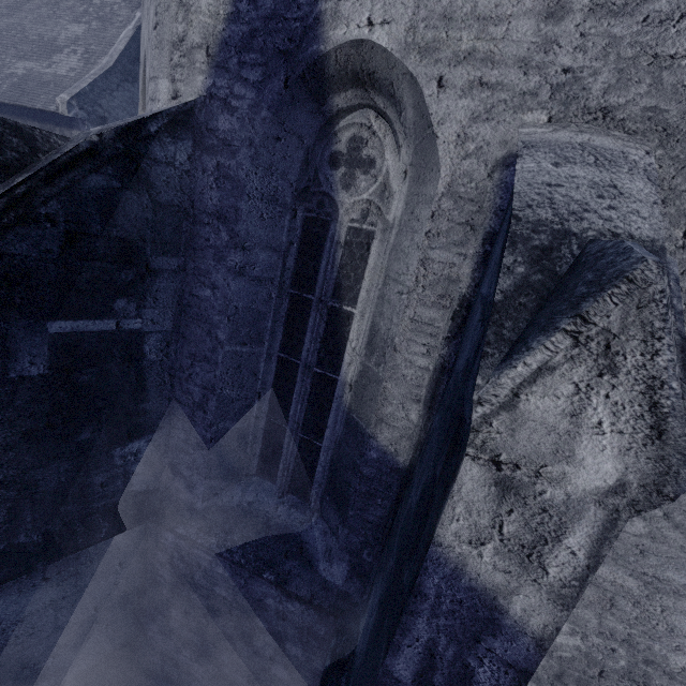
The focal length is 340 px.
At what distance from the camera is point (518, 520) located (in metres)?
1.16

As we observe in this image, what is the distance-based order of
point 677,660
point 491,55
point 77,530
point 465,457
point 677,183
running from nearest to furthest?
point 465,457, point 677,183, point 491,55, point 677,660, point 77,530

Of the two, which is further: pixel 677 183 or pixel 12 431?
pixel 12 431

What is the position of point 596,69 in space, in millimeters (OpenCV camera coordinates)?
(1291, -1395, 1747)

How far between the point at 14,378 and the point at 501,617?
3.05 m

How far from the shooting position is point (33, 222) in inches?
81.5

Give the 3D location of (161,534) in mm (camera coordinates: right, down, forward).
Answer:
(-1769, 1863, 3340)

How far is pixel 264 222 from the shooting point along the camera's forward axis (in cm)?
262

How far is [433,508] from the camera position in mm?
1409

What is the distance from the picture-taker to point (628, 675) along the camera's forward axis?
2.35 m

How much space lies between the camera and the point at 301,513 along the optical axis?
10.5 feet

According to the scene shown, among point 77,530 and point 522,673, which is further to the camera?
point 77,530

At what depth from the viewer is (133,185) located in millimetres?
2344

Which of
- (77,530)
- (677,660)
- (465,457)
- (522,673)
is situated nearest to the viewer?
(465,457)

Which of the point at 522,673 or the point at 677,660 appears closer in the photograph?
the point at 522,673

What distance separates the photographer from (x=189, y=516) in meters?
3.31

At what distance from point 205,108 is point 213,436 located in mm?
2630

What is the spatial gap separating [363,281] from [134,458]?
2.59 m

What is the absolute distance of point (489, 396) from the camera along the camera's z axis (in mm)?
1055

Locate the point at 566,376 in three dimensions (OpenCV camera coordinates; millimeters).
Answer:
(656, 99, 1007)

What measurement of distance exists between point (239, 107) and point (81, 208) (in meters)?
1.24

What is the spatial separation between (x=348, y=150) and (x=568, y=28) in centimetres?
135

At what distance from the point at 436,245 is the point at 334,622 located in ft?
10.2
